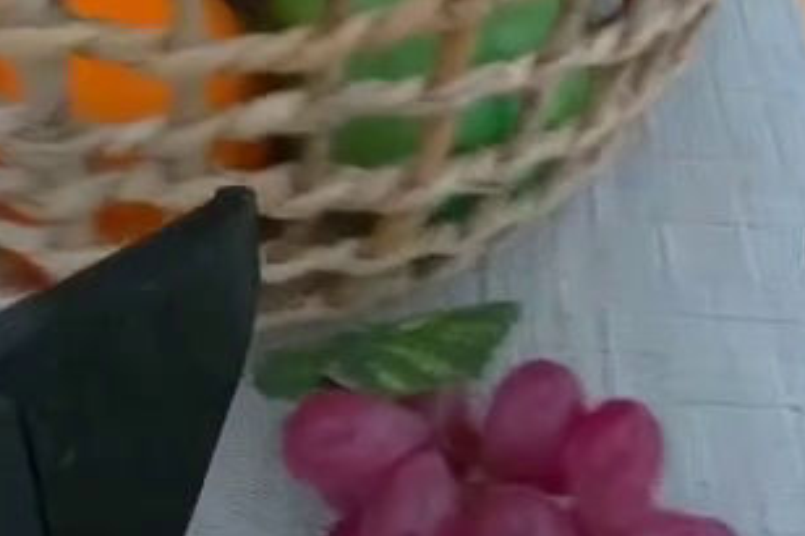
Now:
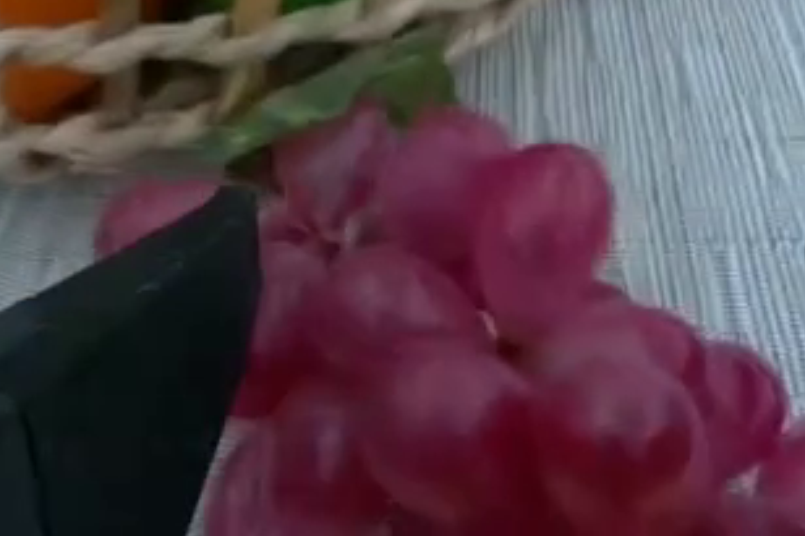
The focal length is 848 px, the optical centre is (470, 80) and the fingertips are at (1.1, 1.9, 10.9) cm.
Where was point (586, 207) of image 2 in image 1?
[650, 451]
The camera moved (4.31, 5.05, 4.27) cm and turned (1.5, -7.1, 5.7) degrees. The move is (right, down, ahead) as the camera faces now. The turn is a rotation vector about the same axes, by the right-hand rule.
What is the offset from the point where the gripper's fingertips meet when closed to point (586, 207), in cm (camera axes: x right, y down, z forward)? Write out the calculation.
In image 1: (650, 451)
Lens distortion: small
Without the rotation = (650, 451) rotated by (-1.5, 7.1, -5.7) degrees = (806, 466)
Parallax in y = 466 − 207 = 259 px
Pixels from centre = 466 − 80 = 386 px
Depth = (focal length × move down − pixels from centre × move ahead) ÷ parallax = (848 × 5.05 − 386 × 4.27) ÷ 259 = (4282.4 − 1648.22) ÷ 259 = 2634.18 ÷ 259 = 10.2 cm
Right of the camera = (x − centre x) × depth ÷ focal length = (586 − 470) × 10.2 ÷ 848 = 1.4 cm
Down from the camera = (y − centre y) × depth ÷ focal length = (207 − 80) × 10.2 ÷ 848 = 1.5 cm
Offset = (right, down, depth) − fingertips = (1.4, 1.5, 10.2) − (1.1, 1.9, 10.9) = (0.3, -0.4, -0.7) cm
Between the fingers? yes
